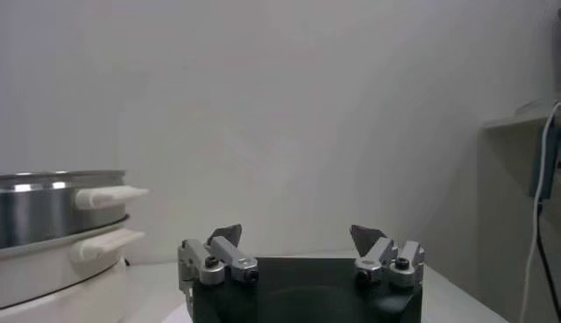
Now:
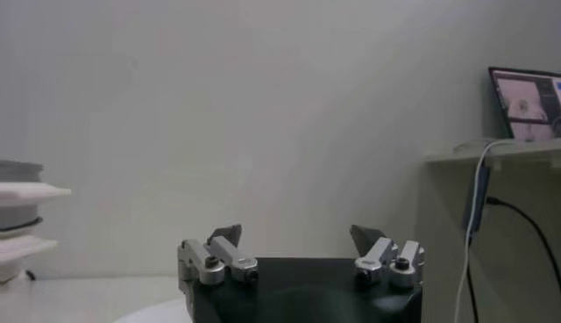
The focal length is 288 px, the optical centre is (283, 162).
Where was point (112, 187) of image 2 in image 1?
[178, 183]
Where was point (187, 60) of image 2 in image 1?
[228, 58]
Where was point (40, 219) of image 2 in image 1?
[128, 216]
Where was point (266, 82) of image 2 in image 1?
[305, 68]
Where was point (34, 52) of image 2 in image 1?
[103, 73]
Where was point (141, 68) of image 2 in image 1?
[189, 73]
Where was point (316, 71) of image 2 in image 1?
[355, 49]
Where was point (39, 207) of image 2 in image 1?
[127, 205]
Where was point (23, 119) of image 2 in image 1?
[102, 132]
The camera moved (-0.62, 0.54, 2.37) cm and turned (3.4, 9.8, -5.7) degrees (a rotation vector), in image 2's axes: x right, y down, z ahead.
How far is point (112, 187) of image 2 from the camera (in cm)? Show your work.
Match in image 1: (178, 183)
Lens distortion: small
Corrected for the turn = (178, 183) rotated by (-3.4, -9.8, 5.7) degrees = (114, 189)
Shift in x = 114 − 112 = 2 px, too small to triangulate
Depth ≈ 60.6 cm
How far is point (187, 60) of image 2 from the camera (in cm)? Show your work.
Match in image 1: (228, 58)
Lens distortion: small
Corrected for the turn = (228, 58) rotated by (-3.4, -9.8, 5.7) degrees = (187, 65)
Shift in y = 65 − 60 = 5 px, too small to triangulate
Depth ≈ 65.2 cm
